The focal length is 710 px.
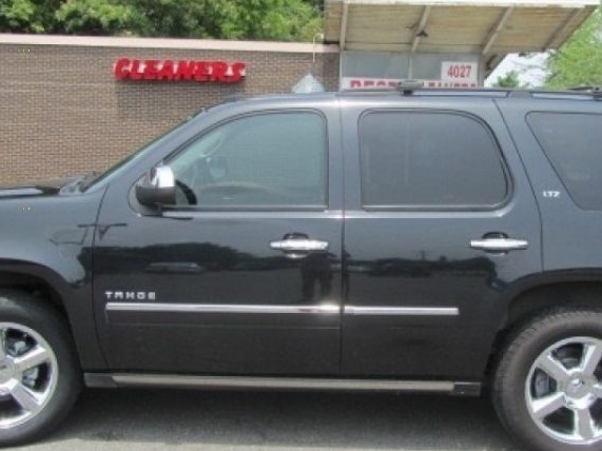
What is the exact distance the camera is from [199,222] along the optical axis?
11.7 ft

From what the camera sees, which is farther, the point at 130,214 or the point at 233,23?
the point at 233,23

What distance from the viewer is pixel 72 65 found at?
1665cm

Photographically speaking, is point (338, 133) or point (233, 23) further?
point (233, 23)

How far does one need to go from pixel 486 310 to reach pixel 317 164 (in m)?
1.12

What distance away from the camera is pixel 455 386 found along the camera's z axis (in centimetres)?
363

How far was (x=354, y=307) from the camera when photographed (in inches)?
139

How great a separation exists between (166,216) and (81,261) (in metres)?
0.47

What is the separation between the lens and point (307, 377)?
366cm

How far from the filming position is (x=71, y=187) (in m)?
3.91

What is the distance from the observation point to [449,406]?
14.2ft

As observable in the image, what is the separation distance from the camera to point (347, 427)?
13.1ft

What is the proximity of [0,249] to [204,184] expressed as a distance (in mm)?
1042

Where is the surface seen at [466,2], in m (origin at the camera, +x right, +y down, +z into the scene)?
(3.31, -4.45, 14.15)

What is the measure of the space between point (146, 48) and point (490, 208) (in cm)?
1442

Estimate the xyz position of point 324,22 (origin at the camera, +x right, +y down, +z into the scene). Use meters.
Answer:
(0.53, -4.58, 16.06)

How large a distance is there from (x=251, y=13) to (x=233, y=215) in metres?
20.2

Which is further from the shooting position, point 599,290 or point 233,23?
point 233,23

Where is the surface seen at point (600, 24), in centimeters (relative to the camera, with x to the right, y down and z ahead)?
(1173, -786, 2768)

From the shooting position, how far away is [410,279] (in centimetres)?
351

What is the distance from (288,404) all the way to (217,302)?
1.08m
